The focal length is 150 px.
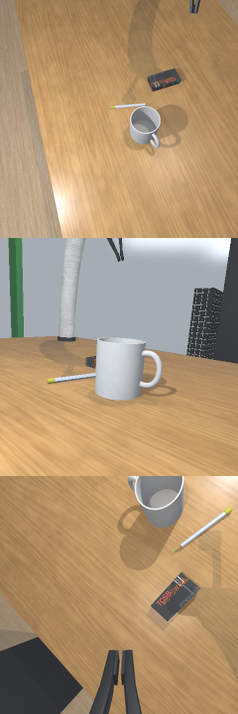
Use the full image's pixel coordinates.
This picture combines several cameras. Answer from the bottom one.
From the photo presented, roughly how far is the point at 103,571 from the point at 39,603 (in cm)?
25.8

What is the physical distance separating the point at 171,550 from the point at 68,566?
11.95 inches

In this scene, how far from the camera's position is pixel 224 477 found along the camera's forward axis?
308 mm

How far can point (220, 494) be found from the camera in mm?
313

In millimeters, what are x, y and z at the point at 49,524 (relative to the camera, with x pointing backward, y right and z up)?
(-496, -212, 217)

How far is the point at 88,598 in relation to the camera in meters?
0.463

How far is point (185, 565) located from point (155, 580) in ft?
0.259

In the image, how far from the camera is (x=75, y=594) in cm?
48.0

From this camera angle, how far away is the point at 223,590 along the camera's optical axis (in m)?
0.325

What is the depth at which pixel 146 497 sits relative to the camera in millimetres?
347

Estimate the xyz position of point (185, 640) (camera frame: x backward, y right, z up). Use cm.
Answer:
(-36.5, 16.5, -11.3)

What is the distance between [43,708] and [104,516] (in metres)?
1.146

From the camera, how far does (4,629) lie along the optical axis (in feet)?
5.381

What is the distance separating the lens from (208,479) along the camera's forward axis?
32.0cm

